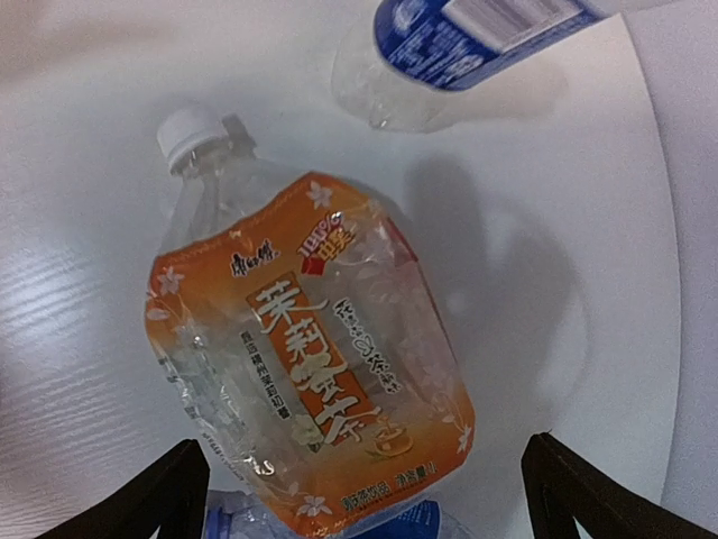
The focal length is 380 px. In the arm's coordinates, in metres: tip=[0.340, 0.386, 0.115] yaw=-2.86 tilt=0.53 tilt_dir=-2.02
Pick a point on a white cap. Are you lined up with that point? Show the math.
White cap: at (193, 126)
Where the gripper would land: (320, 407)
Error right in the image ~ -0.044 m
Error up in the image ~ 0.111 m
Image right, in the arm's axes = (cos(yaw), sin(yaw)) = (cos(-2.86), sin(-2.86)) = (-0.961, -0.278)
Image up, in the arm's axes = (-sin(yaw), cos(yaw)) = (0.278, -0.961)
Move = error right * image right + error up * image up = -0.044 * (-0.961, -0.278) + 0.111 * (0.278, -0.961) = (0.073, -0.094) m
New position = tip + move = (0.340, 0.386) + (0.073, -0.094) = (0.413, 0.292) m
Distance to move = sqrt(0.073**2 + (-0.094)**2) = 0.119 m
Lined up (within 0.02 m)? 0.119 >= 0.02, so no
